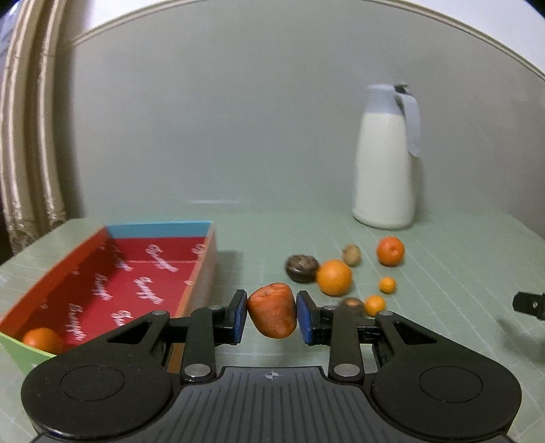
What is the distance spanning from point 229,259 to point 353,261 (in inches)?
6.32

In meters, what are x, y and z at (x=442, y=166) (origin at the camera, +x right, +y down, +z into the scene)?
(0.404, -0.164, 0.486)

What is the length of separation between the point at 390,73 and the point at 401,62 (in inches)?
1.75

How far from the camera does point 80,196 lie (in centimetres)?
55.4

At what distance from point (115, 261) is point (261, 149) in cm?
35.1

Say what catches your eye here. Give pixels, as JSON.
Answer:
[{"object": "beige curtain", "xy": [31, 136]}]

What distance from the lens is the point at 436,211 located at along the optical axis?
1.716 ft

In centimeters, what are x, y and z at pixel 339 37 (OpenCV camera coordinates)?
(14.2, -41.5, 40.2)

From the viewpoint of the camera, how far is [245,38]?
1.361 feet

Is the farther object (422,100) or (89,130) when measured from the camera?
(89,130)

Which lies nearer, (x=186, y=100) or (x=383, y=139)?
(x=383, y=139)

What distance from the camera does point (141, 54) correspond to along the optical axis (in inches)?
16.71

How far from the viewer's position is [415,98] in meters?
0.437

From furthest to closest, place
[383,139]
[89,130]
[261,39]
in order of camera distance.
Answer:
1. [89,130]
2. [261,39]
3. [383,139]

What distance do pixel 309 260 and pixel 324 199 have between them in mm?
283

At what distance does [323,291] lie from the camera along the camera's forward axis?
25.2 centimetres

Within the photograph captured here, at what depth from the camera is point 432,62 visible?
1.301ft

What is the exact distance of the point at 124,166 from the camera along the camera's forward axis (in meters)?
0.525
